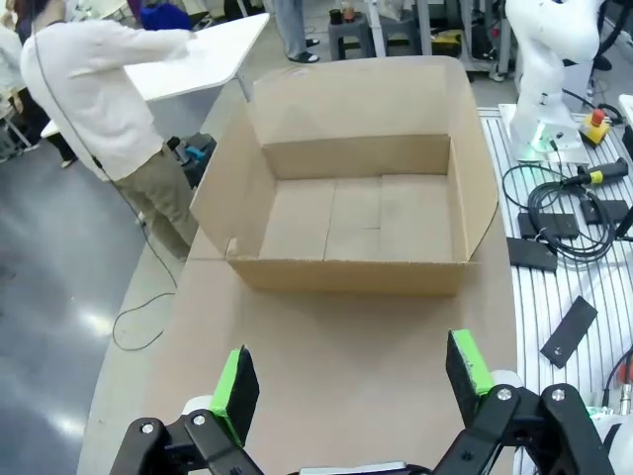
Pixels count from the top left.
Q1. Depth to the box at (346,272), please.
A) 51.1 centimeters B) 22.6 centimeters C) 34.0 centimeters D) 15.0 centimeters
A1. A

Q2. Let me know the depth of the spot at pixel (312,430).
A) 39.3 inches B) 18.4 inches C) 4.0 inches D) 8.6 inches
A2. B

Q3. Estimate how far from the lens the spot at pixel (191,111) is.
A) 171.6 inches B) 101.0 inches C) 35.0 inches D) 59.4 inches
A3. B

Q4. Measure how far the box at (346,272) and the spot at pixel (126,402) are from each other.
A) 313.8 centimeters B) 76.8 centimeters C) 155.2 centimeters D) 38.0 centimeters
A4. C

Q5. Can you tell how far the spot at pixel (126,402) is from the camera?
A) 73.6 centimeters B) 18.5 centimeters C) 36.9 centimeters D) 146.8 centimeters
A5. D

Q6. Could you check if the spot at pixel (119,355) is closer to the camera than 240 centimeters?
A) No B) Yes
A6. B

